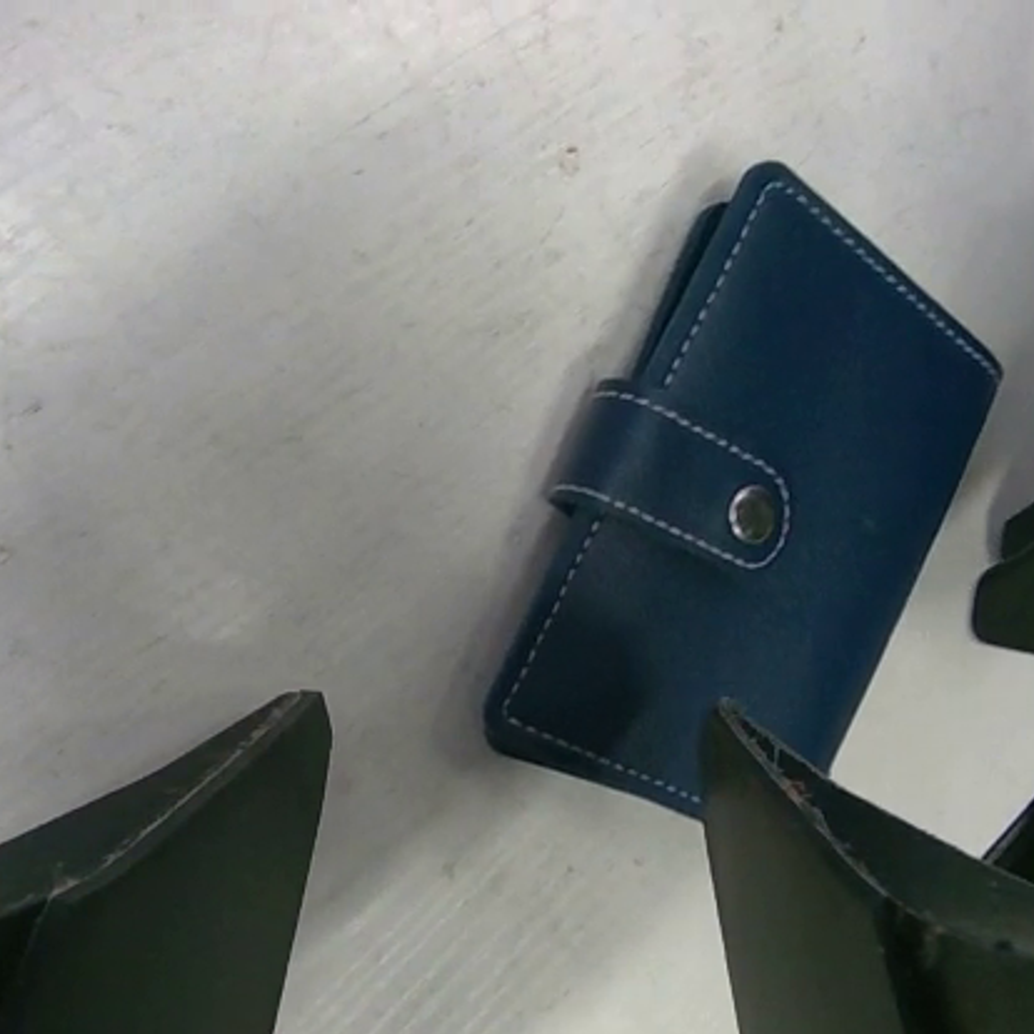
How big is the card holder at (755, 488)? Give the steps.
Actual size ≈ 10.3 cm
Edges: (618, 787), (865, 241)
Size in pixels = √((865 − 618)² + (787 − 241)²) = 599 px
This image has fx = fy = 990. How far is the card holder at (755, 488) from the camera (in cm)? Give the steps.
Distance = focal length × actual size / size in pixels = 990 × 10.3 / 599 = 17.0 cm
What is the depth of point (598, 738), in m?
0.164
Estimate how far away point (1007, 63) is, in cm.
19.9
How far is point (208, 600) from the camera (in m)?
0.146
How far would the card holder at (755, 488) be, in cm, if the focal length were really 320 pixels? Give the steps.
Distance = focal length × actual size / size in pixels = 320 × 10.3 / 599 = 5.5 cm
